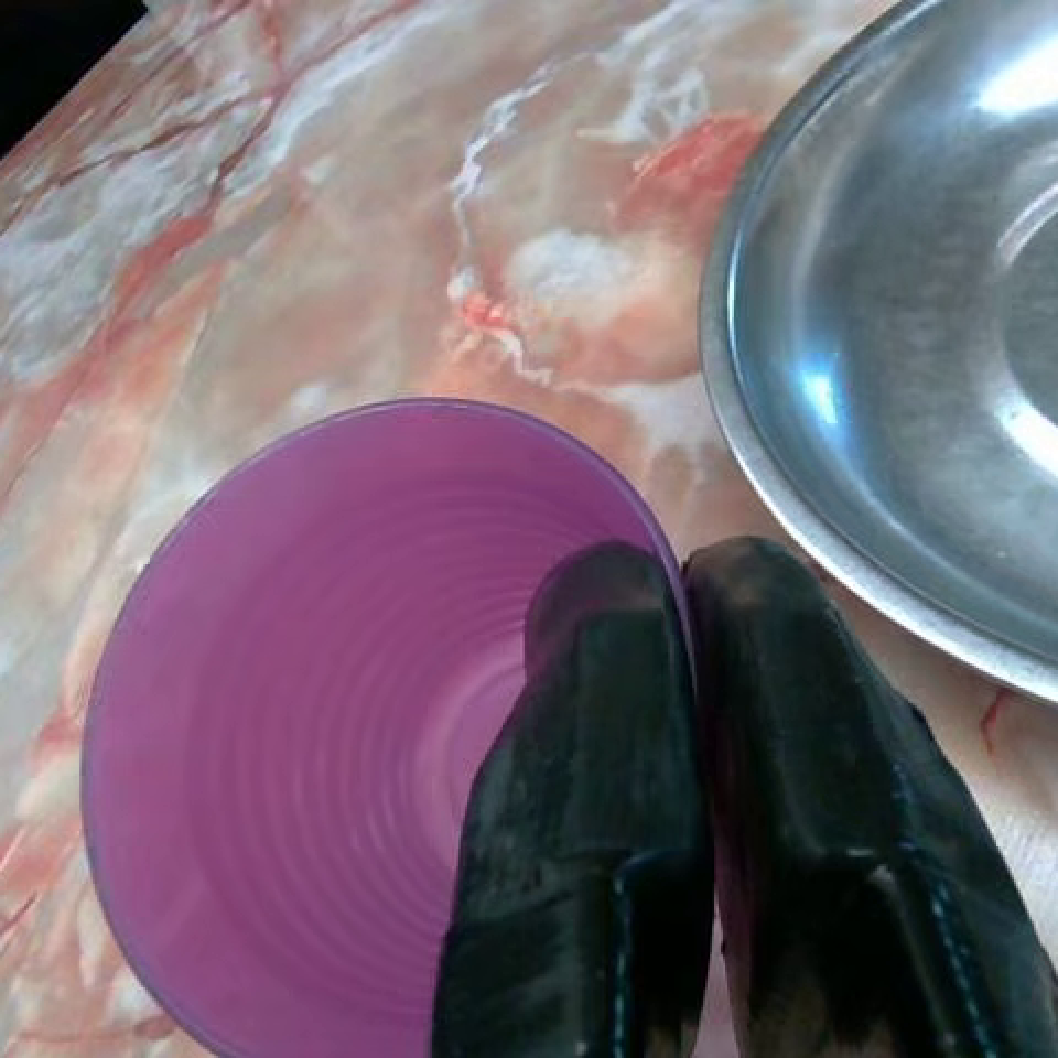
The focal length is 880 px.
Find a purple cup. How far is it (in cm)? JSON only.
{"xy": [342, 706], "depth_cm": 15.0}
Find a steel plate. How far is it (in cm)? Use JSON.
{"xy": [1015, 329], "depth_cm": 18.2}
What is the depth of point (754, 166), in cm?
19.9
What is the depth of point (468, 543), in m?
0.148
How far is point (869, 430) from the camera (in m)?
0.179
